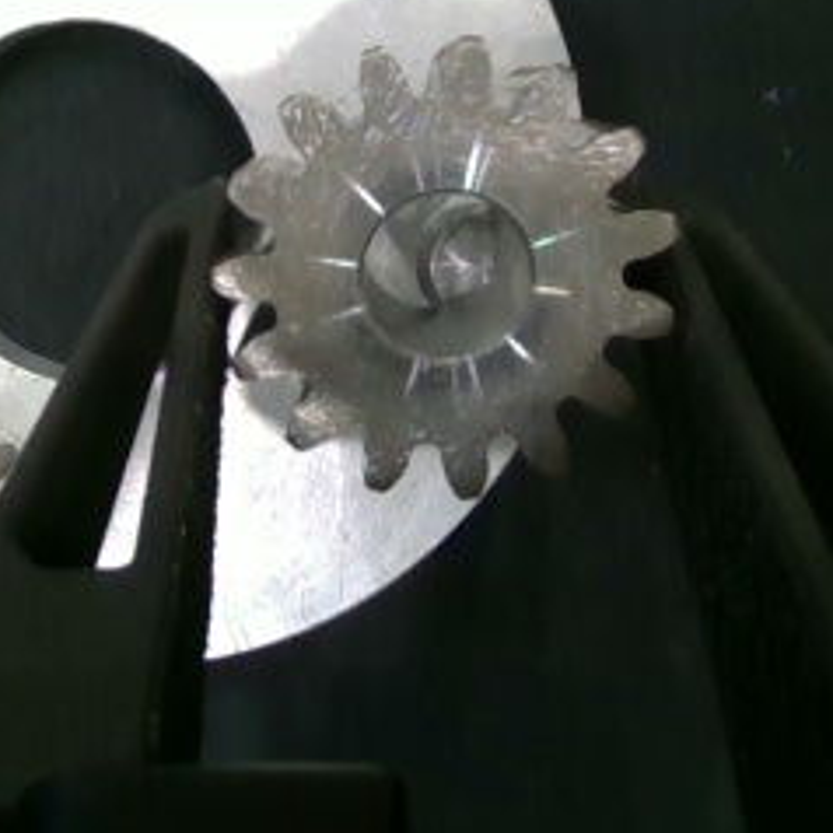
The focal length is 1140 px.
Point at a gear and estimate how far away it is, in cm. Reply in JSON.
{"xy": [432, 271], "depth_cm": 10.2}
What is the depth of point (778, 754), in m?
0.079
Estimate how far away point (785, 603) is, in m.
0.077
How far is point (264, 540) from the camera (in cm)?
16.2
